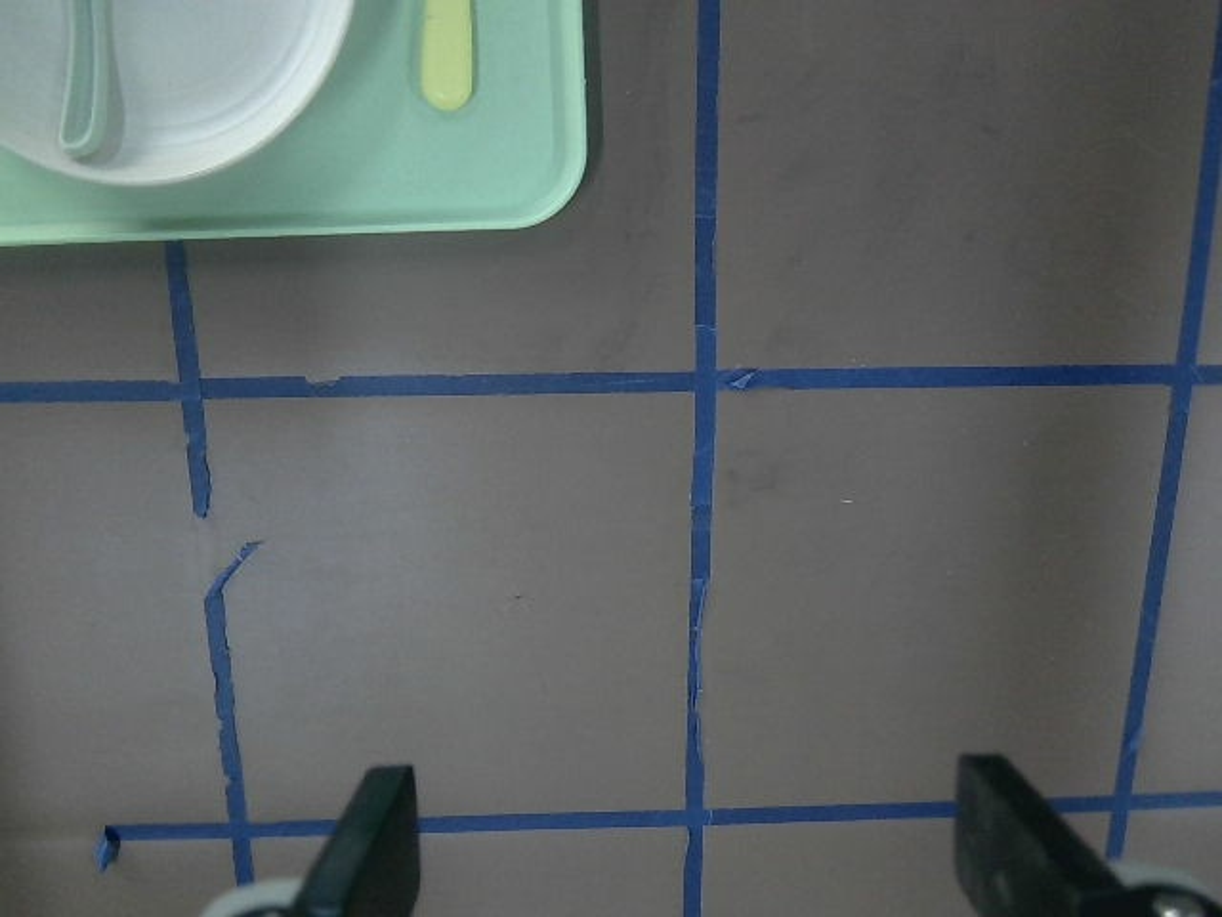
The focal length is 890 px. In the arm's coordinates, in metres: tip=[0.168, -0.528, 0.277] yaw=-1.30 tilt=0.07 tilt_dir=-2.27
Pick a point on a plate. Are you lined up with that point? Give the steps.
Plate: at (189, 77)
Spot straight below the gripper: (621, 488)
Error right in the image: about -0.182 m
Error up in the image: about 0.189 m
Image right, in the arm's axes = (cos(yaw), sin(yaw)) = (cos(-1.30), sin(-1.30)) = (0.267, -0.964)
Image up, in the arm's axes = (-sin(yaw), cos(yaw)) = (0.964, 0.267)
Move = error right * image right + error up * image up = -0.182 * (0.267, -0.964) + 0.189 * (0.964, 0.267) = (0.134, 0.226) m
Goal = tip + move = (0.168, -0.528) + (0.134, 0.226) = (0.302, -0.302) m
Length of the move = sqrt(0.134^2 + 0.226^2) = 0.263 m
Lined up (within 0.02 m)? 0.263 >= 0.02, so no
